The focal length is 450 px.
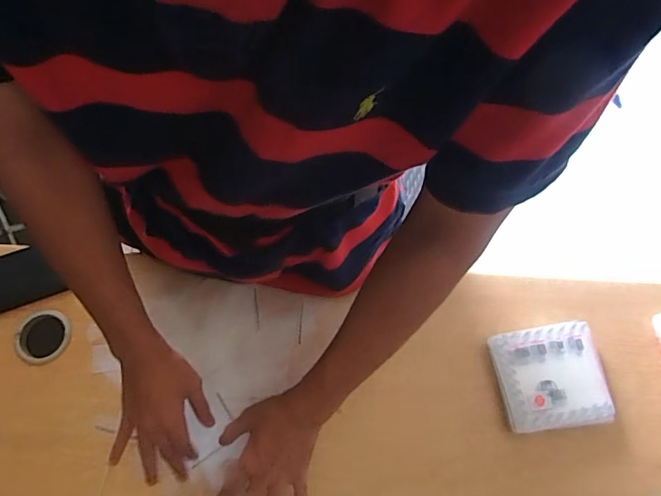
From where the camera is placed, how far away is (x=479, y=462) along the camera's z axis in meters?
0.532

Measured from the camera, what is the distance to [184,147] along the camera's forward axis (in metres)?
0.352

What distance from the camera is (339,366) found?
408 millimetres

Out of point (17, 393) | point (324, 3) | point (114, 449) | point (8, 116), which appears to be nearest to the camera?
point (324, 3)

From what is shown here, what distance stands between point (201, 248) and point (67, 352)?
25.7cm

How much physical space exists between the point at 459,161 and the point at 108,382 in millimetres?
506

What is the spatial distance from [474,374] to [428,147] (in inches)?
15.41

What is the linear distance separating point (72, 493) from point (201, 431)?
0.155 metres

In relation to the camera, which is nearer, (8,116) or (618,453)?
(8,116)

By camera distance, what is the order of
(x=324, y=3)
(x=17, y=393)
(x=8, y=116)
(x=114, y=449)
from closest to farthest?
(x=324, y=3)
(x=8, y=116)
(x=114, y=449)
(x=17, y=393)

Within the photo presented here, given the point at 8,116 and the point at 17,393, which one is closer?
the point at 8,116

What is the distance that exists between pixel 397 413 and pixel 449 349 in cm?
10.6

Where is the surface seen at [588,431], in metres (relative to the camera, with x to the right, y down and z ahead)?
(0.318, 0.226, 0.547)

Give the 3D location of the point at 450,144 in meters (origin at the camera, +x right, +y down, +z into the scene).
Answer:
(0.071, -0.061, 0.265)

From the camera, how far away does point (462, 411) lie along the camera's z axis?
1.815 feet

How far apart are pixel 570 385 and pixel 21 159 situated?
2.029 feet

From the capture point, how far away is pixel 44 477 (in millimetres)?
516

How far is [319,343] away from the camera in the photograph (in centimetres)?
58.3

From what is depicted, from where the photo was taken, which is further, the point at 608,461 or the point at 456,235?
the point at 608,461

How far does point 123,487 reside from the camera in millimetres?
517

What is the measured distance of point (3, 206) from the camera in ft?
3.437

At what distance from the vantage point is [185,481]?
0.521 meters

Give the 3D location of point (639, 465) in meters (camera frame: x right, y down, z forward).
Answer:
(0.370, 0.260, 0.533)
